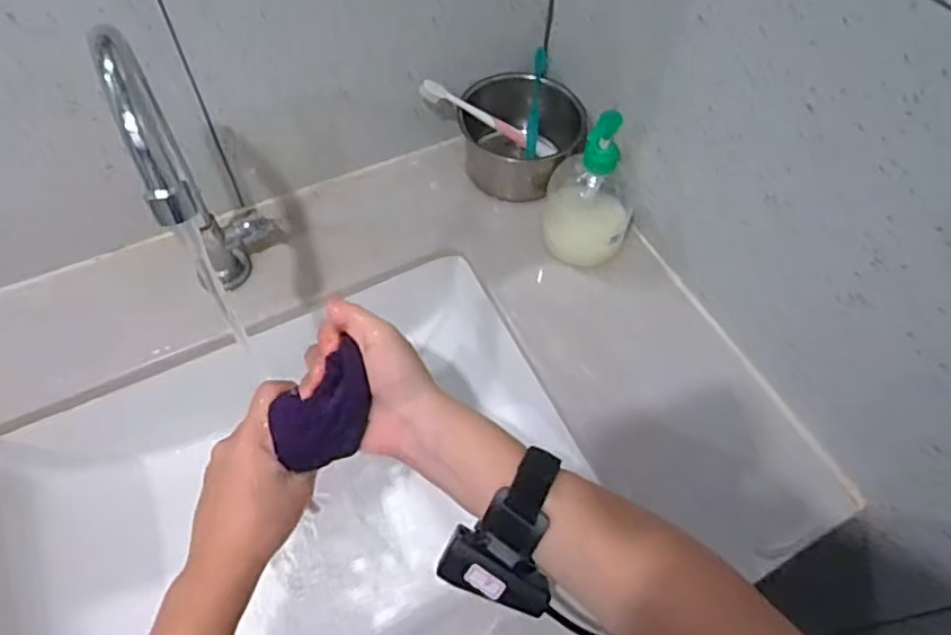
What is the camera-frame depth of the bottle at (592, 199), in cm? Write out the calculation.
Edge pixels: (597, 117), (613, 259)
Actual size across the line of sight ≈ 14.0 cm
Size in the image = √((613 - 597)² + (259 - 117)²) = 143 px
Focal length ≈ 640 px
Depth = focal length · actual size / size in the image = 640 · 14.0 / 143 = 62.7 cm
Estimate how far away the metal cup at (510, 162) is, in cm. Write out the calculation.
Edge pixels: (457, 124), (590, 124)
Actual size across the line of sight ≈ 14.9 cm
Size in the image = 590 - 457 = 133 px
Depth = focal length · actual size / size in the image = 640 · 14.9 / 133 = 71.7 cm
